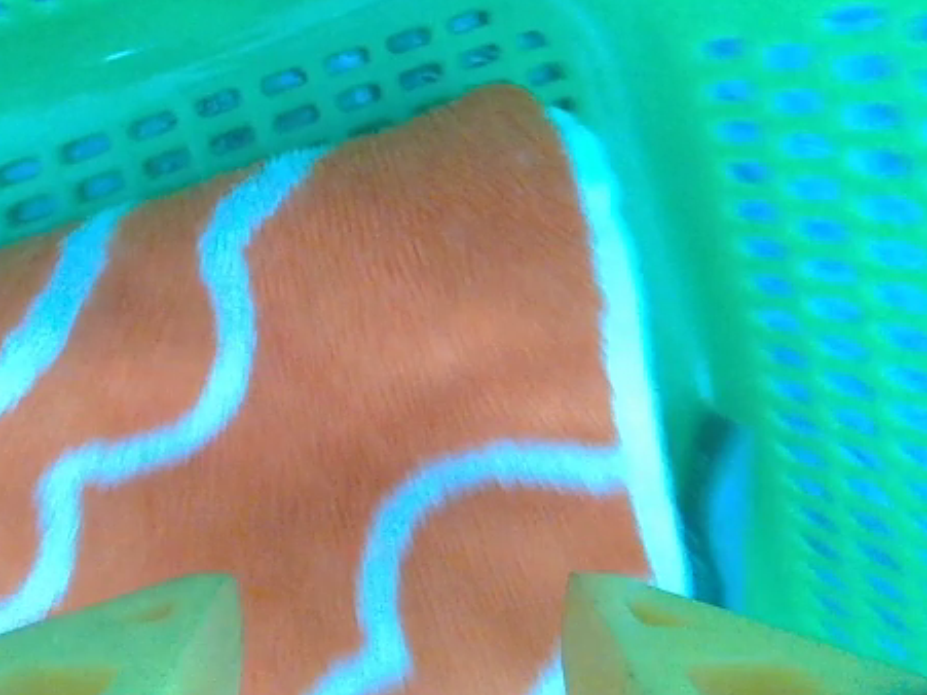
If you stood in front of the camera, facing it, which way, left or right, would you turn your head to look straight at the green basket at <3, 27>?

right

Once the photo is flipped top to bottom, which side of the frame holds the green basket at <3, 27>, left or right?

left

